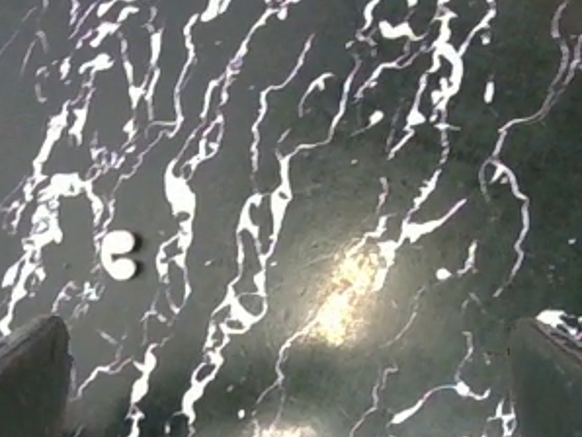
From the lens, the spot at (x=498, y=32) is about 393 mm away.
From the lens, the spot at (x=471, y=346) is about 378 mm away.
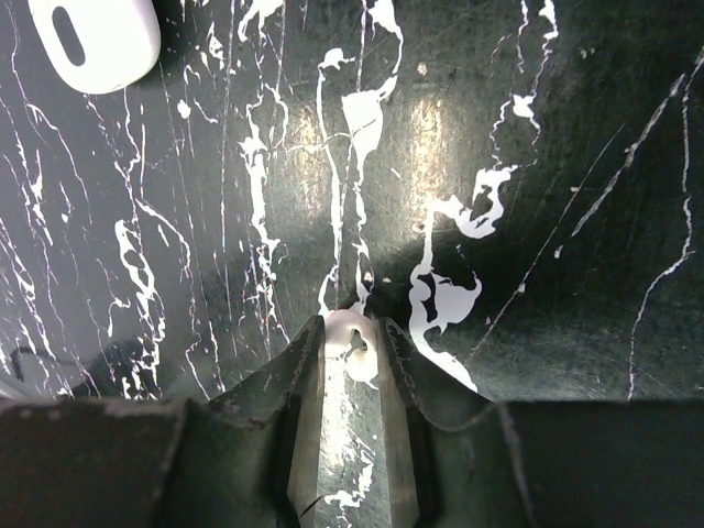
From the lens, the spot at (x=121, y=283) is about 243 mm away.
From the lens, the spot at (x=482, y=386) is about 143 mm away.
